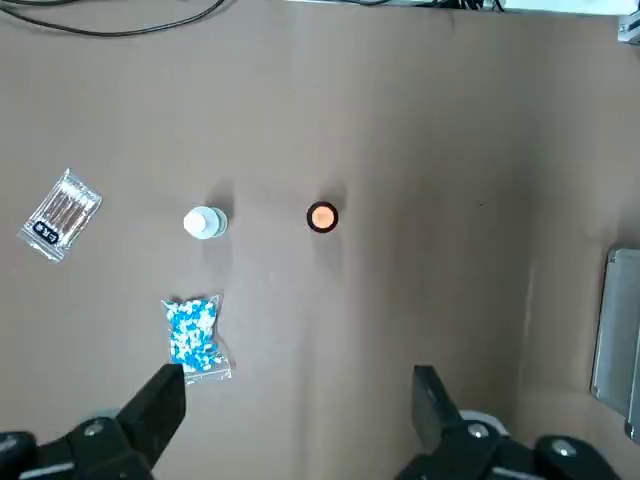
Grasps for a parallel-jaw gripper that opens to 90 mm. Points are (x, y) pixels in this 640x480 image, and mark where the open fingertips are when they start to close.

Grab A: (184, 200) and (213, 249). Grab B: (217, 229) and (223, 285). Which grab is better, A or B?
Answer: A

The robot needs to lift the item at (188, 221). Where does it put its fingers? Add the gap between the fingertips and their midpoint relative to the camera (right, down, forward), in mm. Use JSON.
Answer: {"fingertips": [[203, 201], [204, 245]], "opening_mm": 61, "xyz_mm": [-162, -31, 534]}

